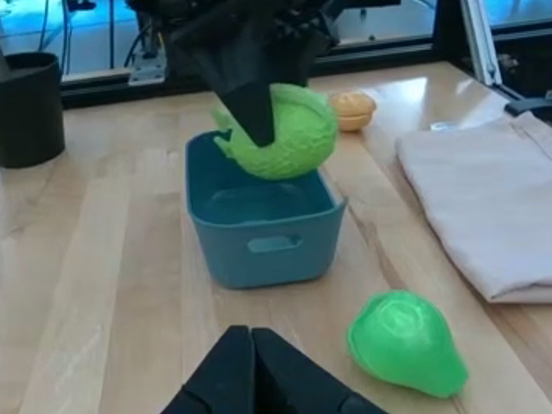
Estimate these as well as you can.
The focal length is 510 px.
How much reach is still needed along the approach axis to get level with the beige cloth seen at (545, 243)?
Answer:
Approx. 21.8 cm
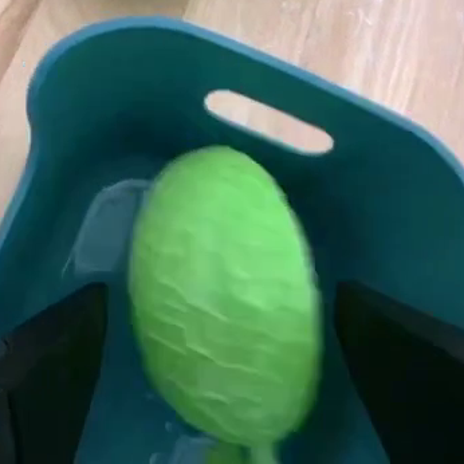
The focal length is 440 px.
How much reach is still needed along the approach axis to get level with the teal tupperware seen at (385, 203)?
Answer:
Approx. 0.8 cm
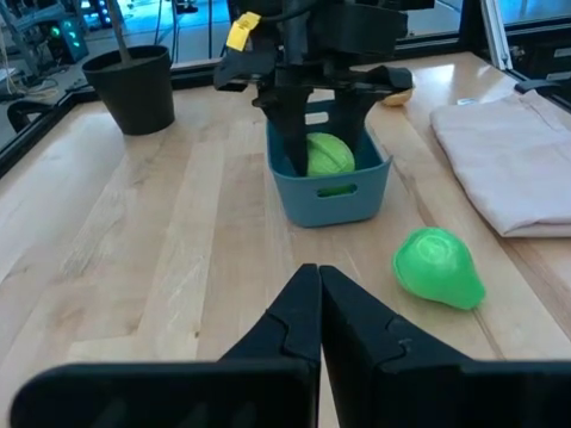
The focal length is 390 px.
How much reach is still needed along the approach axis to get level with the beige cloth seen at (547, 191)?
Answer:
Approx. 21.8 cm
